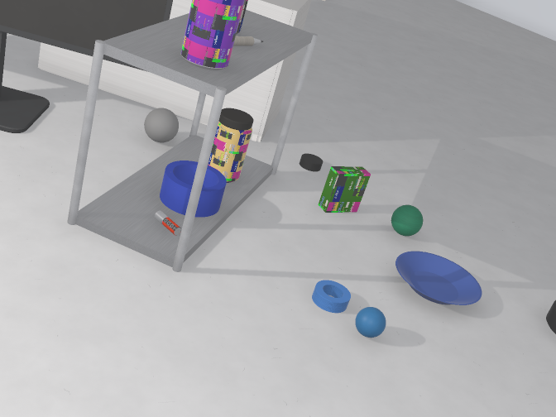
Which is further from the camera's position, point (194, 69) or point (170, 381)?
point (194, 69)

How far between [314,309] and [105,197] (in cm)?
37.1

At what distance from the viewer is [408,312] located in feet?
3.631

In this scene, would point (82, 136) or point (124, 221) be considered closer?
point (82, 136)

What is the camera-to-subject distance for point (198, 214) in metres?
1.151

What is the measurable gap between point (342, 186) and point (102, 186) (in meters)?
0.422

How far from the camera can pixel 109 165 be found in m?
1.255

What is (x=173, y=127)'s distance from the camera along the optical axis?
4.454ft

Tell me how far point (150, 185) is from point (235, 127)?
17.4 cm

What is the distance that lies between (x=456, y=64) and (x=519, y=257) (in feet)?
4.575

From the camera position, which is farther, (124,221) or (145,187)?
(145,187)

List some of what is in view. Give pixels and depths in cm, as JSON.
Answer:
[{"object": "plate", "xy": [438, 279], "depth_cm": 121.2}, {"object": "ball", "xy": [407, 220], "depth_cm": 128.9}, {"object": "monitor", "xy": [28, 22], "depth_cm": 124.6}]

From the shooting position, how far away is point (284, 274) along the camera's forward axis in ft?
3.624

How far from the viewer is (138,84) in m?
1.514

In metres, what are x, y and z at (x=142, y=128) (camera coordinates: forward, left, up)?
(1.422, 0.266, 0.157)

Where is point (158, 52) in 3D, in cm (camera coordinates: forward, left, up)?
(96.5, 16.0, 20.8)

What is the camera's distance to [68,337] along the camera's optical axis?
0.857 m

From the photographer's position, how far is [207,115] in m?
1.513
